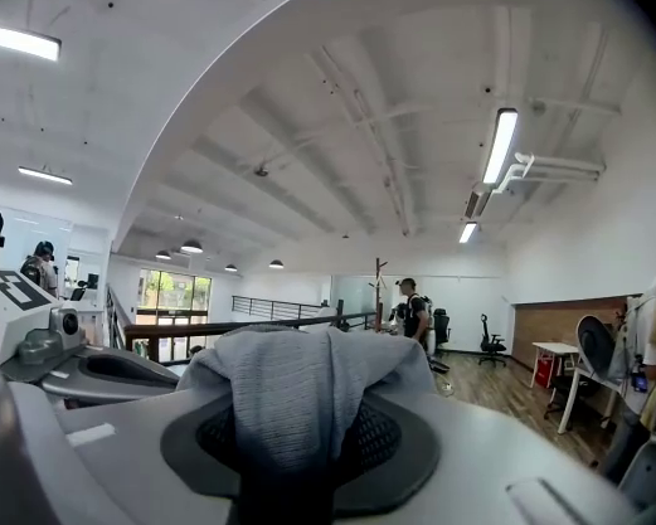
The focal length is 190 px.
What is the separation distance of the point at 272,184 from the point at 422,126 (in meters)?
3.34

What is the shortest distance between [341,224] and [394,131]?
13.599 feet

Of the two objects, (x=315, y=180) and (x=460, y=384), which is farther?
(x=315, y=180)

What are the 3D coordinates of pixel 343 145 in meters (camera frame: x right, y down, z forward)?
(0.284, -1.916, 2.909)

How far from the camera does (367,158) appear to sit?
315.9 cm

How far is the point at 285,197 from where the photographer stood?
4.77 meters

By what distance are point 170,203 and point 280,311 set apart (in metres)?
5.54

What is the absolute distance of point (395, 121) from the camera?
224.8 centimetres

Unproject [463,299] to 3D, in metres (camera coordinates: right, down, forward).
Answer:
(3.908, 0.966, 4.902)

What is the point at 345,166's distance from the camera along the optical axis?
347.1cm

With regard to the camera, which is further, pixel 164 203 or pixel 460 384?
pixel 164 203

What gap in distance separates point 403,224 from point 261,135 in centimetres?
416.8

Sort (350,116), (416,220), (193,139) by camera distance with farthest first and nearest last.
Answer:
(416,220) > (350,116) > (193,139)

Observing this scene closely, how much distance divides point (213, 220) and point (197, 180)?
2143 millimetres

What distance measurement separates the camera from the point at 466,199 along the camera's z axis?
3.64 m

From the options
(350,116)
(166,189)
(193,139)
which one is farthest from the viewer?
(166,189)

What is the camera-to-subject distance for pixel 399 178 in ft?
11.40

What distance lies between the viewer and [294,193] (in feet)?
15.63

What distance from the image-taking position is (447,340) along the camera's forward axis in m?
4.55

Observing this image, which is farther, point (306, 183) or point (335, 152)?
point (306, 183)

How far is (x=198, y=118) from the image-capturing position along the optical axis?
0.80m

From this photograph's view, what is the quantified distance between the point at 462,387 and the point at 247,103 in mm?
5317

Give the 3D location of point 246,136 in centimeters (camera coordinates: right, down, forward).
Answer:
(-128.8, -212.9, 269.6)
